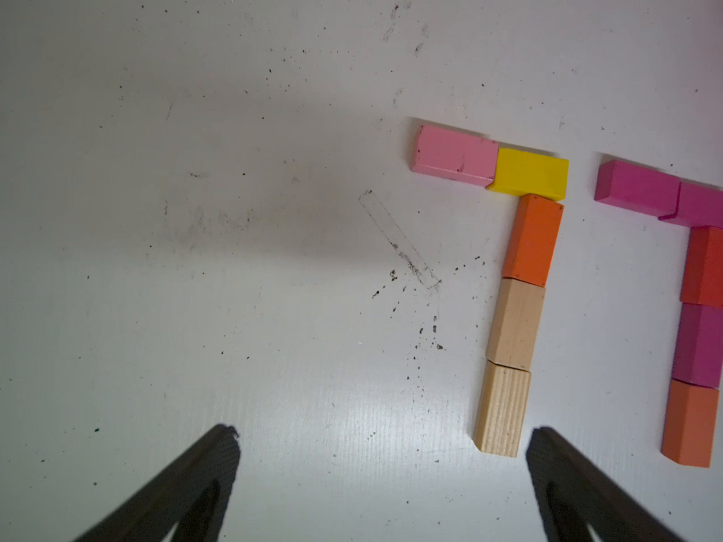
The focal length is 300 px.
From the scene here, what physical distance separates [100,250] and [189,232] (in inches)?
2.27

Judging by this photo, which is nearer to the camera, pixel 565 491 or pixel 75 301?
pixel 565 491

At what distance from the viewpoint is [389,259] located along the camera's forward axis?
22.4cm

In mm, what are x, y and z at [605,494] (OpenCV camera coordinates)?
(53, 46, 62)

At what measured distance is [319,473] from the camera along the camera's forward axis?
22.3 centimetres

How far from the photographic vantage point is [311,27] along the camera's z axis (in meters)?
0.22

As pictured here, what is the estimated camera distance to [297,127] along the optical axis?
0.22 m

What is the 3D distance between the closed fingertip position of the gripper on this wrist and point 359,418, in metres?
0.14

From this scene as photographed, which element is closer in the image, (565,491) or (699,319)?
(565,491)

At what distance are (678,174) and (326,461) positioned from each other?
0.36m

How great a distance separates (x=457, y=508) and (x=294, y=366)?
0.530 feet

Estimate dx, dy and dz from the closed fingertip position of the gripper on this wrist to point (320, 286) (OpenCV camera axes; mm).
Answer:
(-37, -40, 127)

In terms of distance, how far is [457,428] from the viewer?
0.744ft

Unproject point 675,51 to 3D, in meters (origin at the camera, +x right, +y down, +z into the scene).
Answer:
(0.265, -0.174, 0.233)

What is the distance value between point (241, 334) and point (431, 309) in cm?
13.8

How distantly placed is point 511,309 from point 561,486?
0.15 metres

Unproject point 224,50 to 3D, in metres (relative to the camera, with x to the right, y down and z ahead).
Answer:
(-0.095, -0.145, 0.220)

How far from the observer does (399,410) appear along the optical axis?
0.23 metres

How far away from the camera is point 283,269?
8.72 inches

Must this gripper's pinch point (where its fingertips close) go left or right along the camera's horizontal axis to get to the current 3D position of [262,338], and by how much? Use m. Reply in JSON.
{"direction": "left", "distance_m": 0.077}

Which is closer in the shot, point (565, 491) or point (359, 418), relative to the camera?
point (565, 491)

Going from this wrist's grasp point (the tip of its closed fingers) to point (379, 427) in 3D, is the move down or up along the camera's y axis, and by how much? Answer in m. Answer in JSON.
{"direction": "down", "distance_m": 0.059}

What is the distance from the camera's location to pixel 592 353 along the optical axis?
0.761 feet

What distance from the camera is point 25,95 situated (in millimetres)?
216

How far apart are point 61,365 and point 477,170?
310mm
